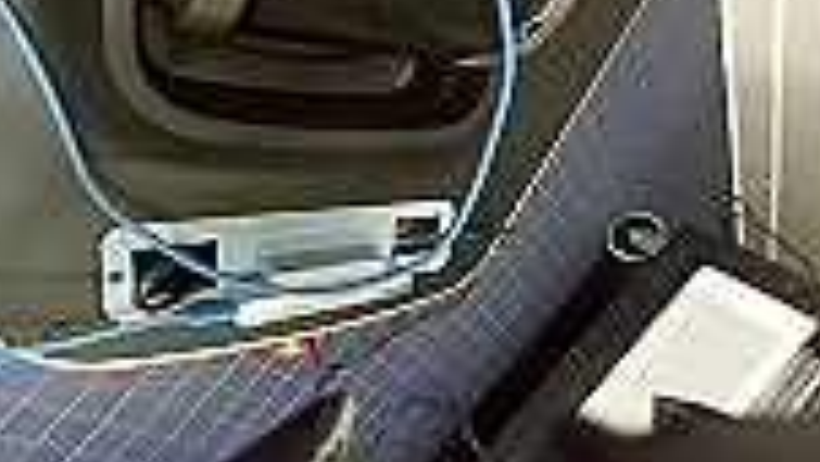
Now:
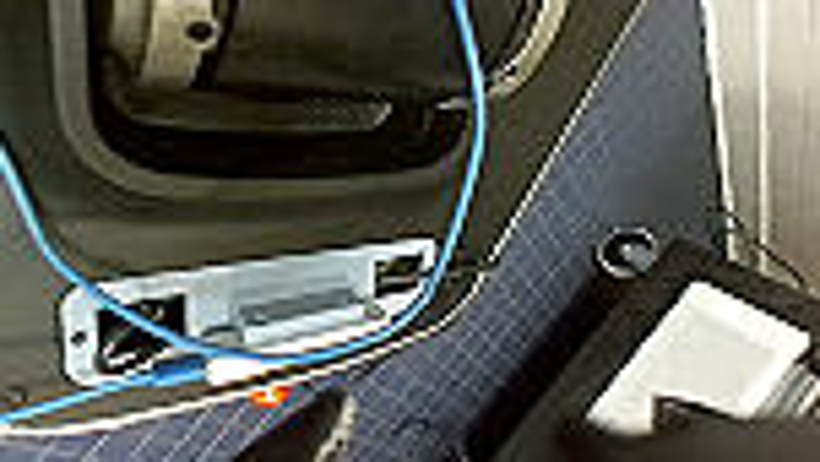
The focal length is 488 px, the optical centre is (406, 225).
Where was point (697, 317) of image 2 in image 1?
[703, 301]
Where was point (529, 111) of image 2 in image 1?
[547, 79]
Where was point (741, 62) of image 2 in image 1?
[755, 48]
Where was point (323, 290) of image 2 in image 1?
[344, 245]
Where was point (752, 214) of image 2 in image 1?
[762, 203]
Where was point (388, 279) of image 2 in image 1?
[403, 241]
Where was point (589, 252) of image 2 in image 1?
[596, 236]
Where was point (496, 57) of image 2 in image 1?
[524, 8]
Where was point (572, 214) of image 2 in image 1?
[582, 198]
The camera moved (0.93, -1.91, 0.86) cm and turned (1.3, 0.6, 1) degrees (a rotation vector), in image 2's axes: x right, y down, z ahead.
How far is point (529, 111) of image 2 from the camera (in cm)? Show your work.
Match in image 1: (547, 79)
Lens distortion: small
With the camera's turn undone = (547, 79) rotated by (-1.3, -0.6, -1) degrees = (538, 89)
Parallax in y = 89 - 111 = -22 px
Pixels from centre = 89 - 225 = -136 px
Depth = (focal length * move down - pixels from centre * move ahead) / parallax = (488 * (-1.91) - (-136) * 0.86) / (-22) = (-932.08 - (-116.96)) / (-22) = -815.12 / (-22) = 37.1 cm
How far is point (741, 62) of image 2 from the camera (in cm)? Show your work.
Match in image 1: (755, 48)
Lens distortion: small
With the camera's turn undone = (755, 48) rotated by (-1.3, -0.6, -1) degrees = (742, 56)
Parallax in y = 56 - 62 = -6 px, too small to triangulate
Estimated depth: about 111.9 cm
